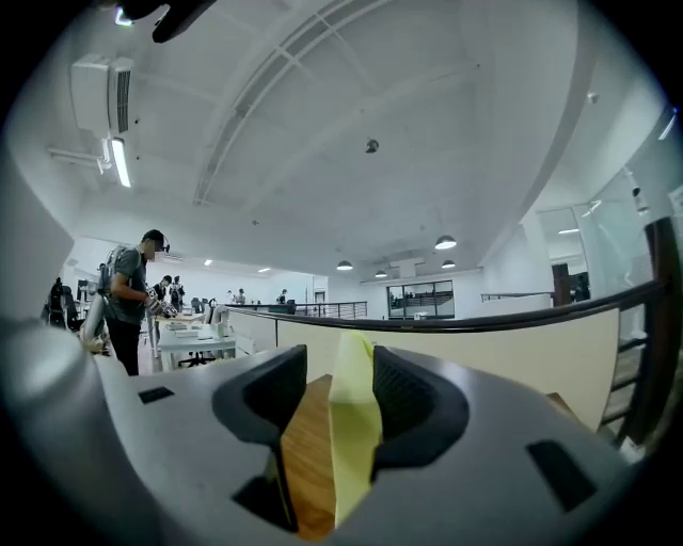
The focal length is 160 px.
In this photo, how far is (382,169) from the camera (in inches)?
107.21

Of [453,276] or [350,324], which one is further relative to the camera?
[453,276]

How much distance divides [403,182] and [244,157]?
3.092m

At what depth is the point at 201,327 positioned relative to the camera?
5.087 feet

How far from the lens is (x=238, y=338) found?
44.65 inches

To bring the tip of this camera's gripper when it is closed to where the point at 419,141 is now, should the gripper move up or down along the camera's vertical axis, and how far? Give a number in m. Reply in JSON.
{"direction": "up", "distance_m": 2.099}

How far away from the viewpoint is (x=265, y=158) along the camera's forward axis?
7.630 feet

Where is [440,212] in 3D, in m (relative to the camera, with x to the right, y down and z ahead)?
(2.684, -1.536, 3.900)

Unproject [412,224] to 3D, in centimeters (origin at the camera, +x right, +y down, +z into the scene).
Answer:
(212.7, -134.3, 457.7)

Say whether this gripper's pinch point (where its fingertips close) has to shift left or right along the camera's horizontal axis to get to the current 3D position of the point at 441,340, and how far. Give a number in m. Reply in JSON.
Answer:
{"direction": "right", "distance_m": 0.360}

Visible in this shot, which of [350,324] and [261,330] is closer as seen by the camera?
[350,324]

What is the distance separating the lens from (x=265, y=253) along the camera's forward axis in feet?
14.665

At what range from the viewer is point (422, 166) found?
2.561 m

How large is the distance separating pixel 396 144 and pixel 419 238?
379.9cm

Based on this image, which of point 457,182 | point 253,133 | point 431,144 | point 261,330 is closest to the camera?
point 261,330

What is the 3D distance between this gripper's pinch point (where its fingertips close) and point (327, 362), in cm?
81.7

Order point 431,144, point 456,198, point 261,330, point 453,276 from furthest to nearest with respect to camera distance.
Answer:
1. point 453,276
2. point 456,198
3. point 431,144
4. point 261,330

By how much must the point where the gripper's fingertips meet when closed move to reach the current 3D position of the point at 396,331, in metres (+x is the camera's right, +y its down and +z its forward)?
(0.225, 0.199, 0.500)

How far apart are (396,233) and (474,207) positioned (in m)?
2.458

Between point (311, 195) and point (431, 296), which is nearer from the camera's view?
point (311, 195)

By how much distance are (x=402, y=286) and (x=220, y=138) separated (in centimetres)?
671.6

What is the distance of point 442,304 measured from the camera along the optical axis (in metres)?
5.581

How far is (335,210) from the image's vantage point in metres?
4.074

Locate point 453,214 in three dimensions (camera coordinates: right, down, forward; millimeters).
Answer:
(3135, -1526, 3922)

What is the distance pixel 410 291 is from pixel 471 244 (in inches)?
119.38

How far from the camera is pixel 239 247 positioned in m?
3.899

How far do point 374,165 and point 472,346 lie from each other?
310.2cm
